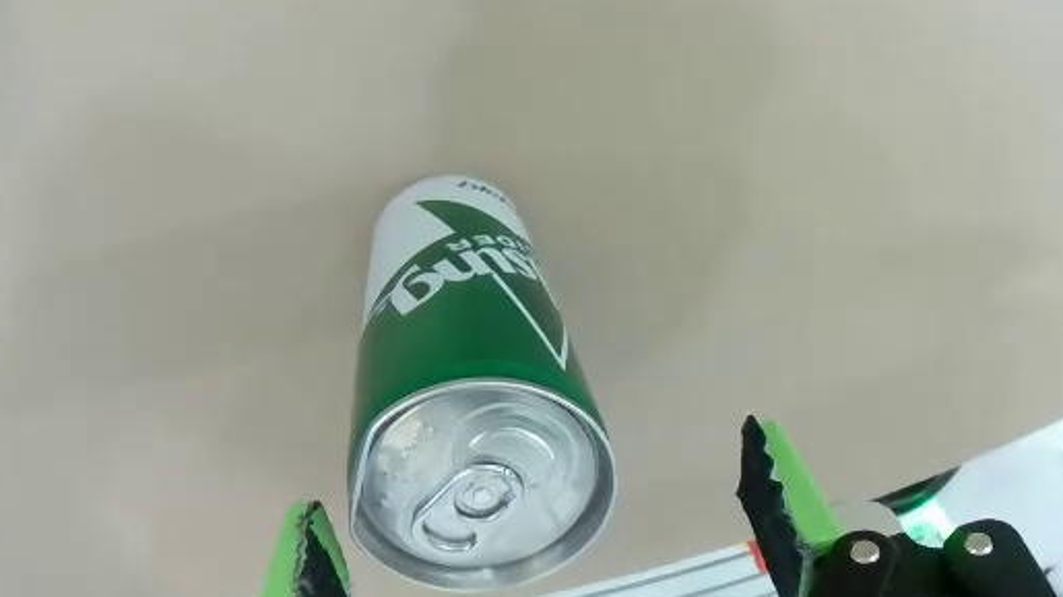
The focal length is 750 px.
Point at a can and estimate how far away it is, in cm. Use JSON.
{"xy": [479, 449], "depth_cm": 12.8}
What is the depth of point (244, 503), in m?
0.289
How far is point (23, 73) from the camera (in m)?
0.216
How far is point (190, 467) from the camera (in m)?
0.280
